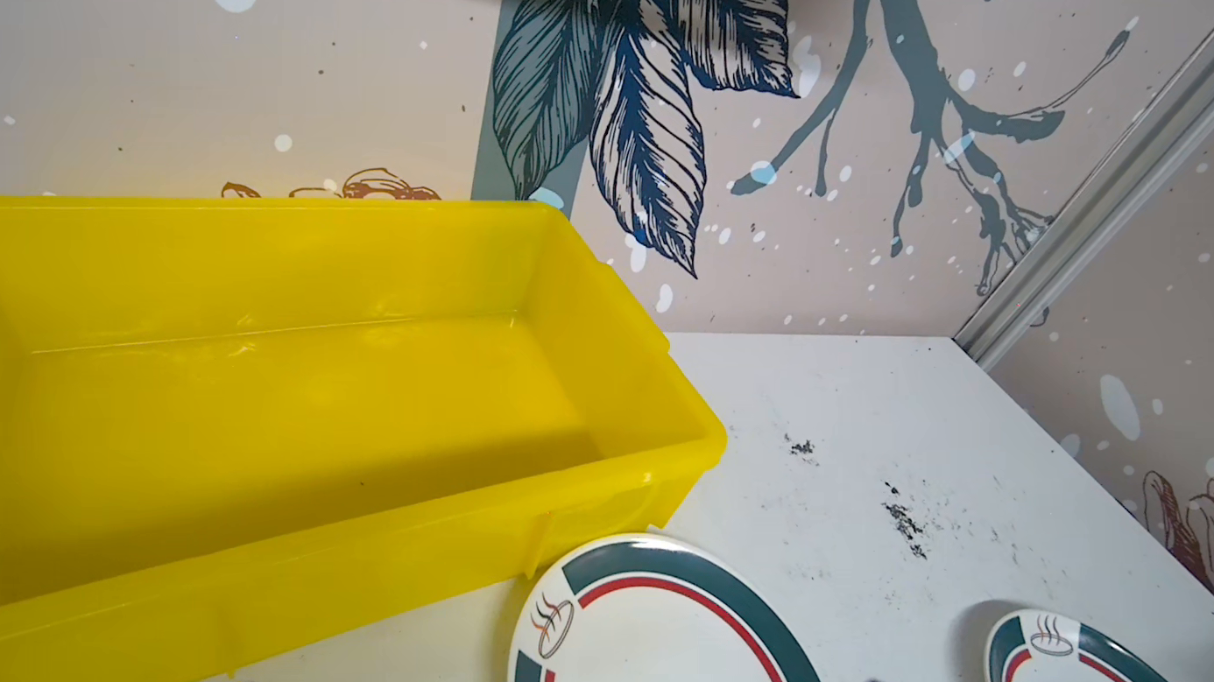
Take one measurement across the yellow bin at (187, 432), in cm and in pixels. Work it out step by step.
Real span ≈ 24.7 cm
Edge pixels: (133, 200), (276, 652)
Apparent span = √((276 - 133)² + (652 - 200)²) = 474 px
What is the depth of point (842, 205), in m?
0.56
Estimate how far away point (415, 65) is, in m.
0.38
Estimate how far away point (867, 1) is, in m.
0.44
